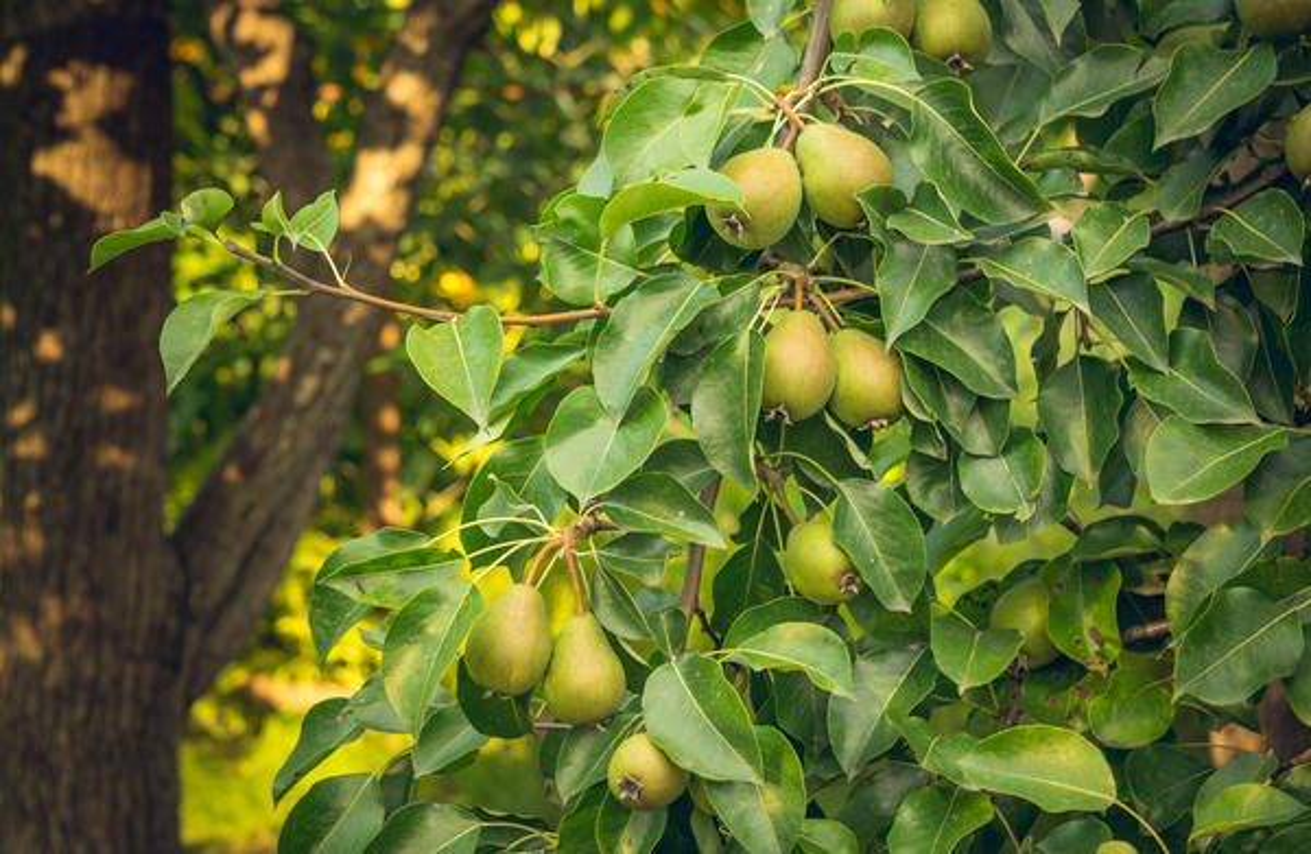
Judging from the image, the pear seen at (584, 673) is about 5.9 centimetres long.
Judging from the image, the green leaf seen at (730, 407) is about 7.8 centimetres long.
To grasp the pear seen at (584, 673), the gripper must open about 4.0 centimetres.
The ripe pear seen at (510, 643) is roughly 4.4 centimetres across.
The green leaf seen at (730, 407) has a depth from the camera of 101.1 centimetres.
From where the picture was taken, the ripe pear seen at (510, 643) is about 100.1 centimetres away.
